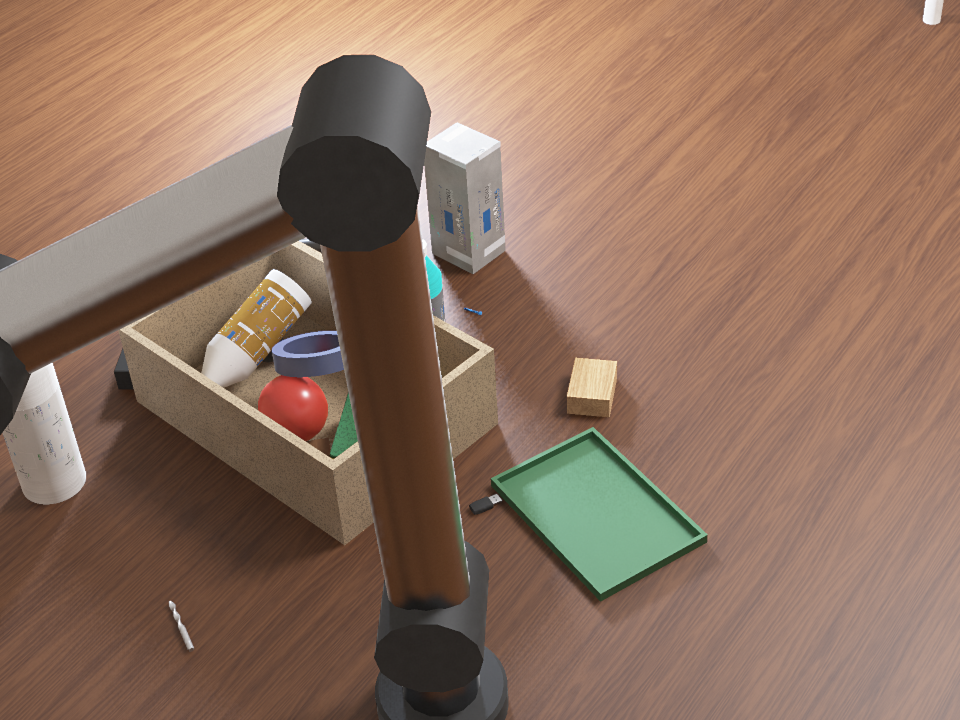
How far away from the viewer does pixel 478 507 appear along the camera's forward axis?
5.864 ft

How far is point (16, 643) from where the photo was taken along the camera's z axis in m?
1.681

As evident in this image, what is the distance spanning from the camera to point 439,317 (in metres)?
1.967

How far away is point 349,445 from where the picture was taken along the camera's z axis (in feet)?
5.947

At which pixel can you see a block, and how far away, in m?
(592, 387), 1.903 m

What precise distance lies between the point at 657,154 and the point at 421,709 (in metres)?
1.074

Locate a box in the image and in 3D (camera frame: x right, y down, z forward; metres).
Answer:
[465, 197], at (-0.019, -0.214, 2.050)

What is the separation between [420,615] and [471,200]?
0.769m

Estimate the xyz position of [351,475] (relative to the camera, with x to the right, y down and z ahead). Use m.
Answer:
(-0.142, 0.127, 1.717)

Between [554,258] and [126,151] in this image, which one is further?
[126,151]

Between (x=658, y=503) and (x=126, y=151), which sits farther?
(x=126, y=151)

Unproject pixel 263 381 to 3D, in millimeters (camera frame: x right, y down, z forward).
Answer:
(-275, 27, 1980)

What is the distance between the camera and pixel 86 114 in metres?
2.498

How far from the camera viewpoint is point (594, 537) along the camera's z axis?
175.1 centimetres

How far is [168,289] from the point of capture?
44.90 inches

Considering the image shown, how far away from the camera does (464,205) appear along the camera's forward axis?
2.061 meters

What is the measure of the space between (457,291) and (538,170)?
305 millimetres

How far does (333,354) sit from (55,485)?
36.0 cm

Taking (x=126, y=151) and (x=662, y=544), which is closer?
(x=662, y=544)
